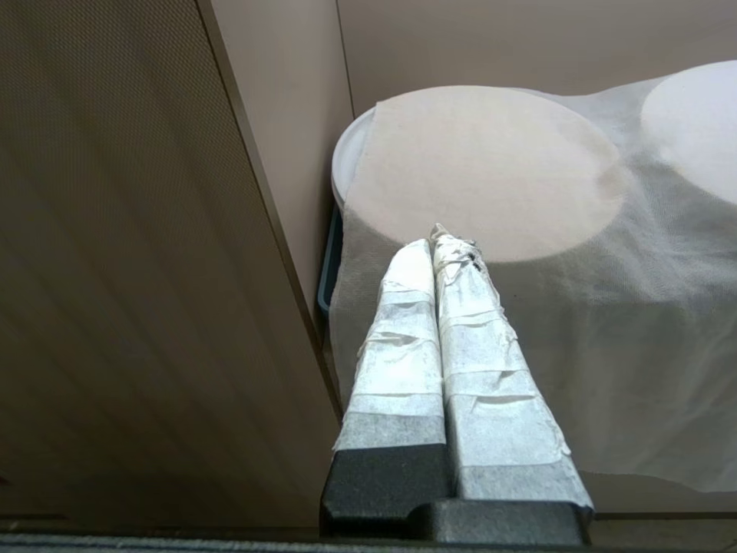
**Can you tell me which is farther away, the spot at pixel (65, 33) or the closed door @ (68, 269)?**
the closed door @ (68, 269)

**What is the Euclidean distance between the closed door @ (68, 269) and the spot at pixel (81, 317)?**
5.0 cm

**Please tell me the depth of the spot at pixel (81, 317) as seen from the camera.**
35.4 cm

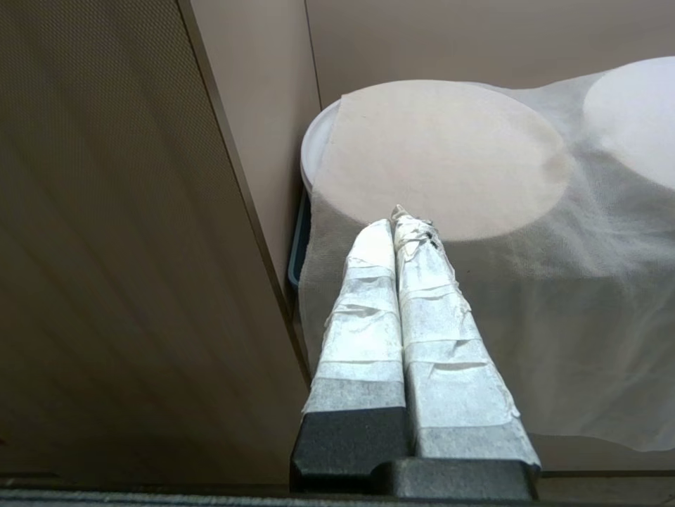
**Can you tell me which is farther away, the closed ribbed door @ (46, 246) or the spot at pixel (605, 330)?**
the spot at pixel (605, 330)

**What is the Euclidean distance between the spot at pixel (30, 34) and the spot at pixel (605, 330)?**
43.4 cm

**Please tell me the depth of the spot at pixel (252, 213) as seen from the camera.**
29.2 cm

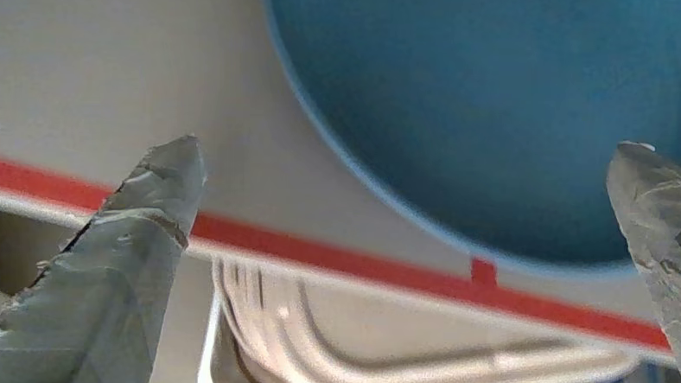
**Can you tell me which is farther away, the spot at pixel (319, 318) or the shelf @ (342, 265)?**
the spot at pixel (319, 318)

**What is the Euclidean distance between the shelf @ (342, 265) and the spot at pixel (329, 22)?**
8.5 cm

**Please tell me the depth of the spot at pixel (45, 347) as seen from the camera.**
7.5 cm

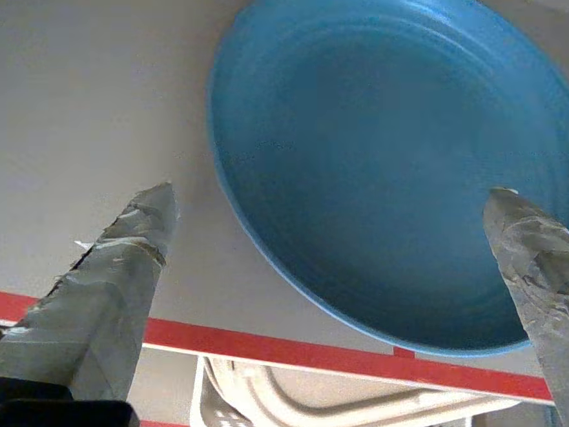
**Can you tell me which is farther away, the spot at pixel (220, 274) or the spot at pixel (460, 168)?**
the spot at pixel (460, 168)

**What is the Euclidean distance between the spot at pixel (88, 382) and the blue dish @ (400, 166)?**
16.6 cm

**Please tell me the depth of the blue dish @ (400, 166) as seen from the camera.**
20.1 cm

